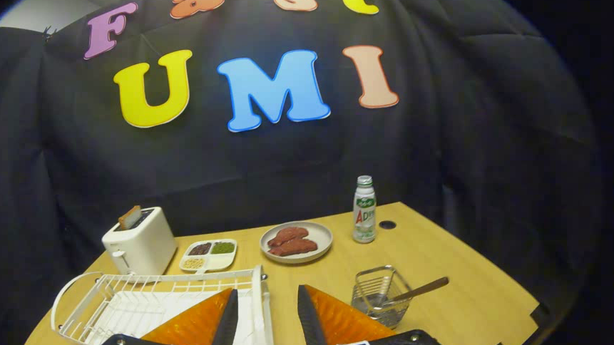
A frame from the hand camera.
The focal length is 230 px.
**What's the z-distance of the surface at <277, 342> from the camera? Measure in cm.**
Its depth is about 27.6 cm.

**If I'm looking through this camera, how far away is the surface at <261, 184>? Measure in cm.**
I'd estimate 81.0 cm.

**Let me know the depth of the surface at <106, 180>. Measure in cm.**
Maybe 65.5 cm.

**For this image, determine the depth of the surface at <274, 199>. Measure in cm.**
I'd say 82.7 cm.

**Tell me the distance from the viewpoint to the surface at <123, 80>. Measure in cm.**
That's 62.7 cm.

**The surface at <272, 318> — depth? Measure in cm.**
It's 34.0 cm away.

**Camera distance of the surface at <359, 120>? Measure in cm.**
84.0 cm from the camera.

